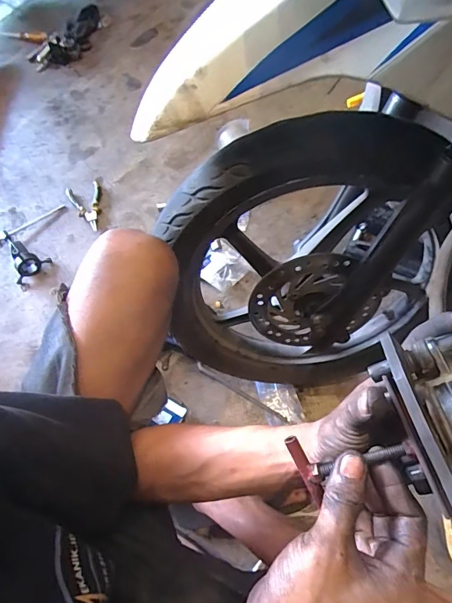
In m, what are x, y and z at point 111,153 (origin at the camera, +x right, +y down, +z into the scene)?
(-0.332, -0.426, 1.163)

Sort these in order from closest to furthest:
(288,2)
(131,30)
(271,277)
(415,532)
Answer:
(415,532)
(288,2)
(271,277)
(131,30)

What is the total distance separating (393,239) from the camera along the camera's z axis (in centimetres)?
47.0

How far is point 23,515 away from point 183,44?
440 millimetres

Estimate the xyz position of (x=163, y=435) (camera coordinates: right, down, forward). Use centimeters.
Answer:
(-6.8, 14.5, 41.6)

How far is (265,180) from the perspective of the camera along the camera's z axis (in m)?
0.464

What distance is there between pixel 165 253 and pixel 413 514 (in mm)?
343

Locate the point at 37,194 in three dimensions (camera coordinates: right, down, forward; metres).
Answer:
(-0.524, -0.295, 1.103)

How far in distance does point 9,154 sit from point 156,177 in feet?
1.566

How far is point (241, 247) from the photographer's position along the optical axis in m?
0.571

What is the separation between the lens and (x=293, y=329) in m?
0.631

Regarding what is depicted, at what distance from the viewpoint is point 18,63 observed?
141.8 cm

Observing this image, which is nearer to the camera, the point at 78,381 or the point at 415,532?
the point at 415,532

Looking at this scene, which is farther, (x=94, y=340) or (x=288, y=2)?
(x=94, y=340)

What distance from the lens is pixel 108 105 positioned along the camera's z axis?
1.245m

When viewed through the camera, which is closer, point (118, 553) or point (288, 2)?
point (288, 2)

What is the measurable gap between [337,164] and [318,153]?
0.030 metres

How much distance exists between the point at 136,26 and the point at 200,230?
1.180 meters

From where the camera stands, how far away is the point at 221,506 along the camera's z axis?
2.005 ft

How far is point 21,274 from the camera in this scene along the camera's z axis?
0.969 meters

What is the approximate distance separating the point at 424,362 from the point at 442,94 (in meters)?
0.224

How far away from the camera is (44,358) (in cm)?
42.0

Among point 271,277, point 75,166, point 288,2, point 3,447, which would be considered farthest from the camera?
point 75,166
